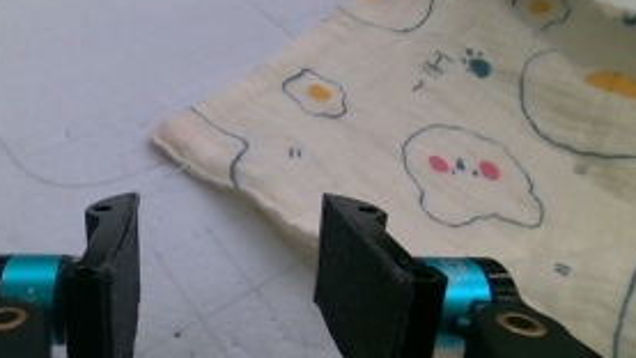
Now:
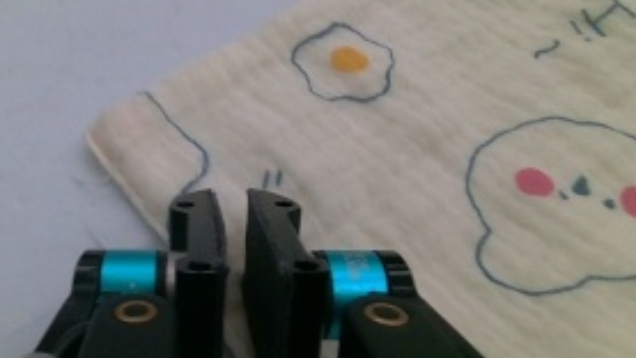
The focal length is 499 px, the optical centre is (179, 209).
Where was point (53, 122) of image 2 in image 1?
out of view
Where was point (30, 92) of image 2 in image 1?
out of view
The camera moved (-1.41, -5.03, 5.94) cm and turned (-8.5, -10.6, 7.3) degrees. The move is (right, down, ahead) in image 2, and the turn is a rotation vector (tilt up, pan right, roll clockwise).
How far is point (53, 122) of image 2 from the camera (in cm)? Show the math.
In image 1: out of view, so can't triangulate
Estimated depth ~ 13.9 cm
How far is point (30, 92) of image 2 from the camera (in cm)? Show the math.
In image 1: out of view, so can't triangulate
Estimated depth ~ 14.6 cm
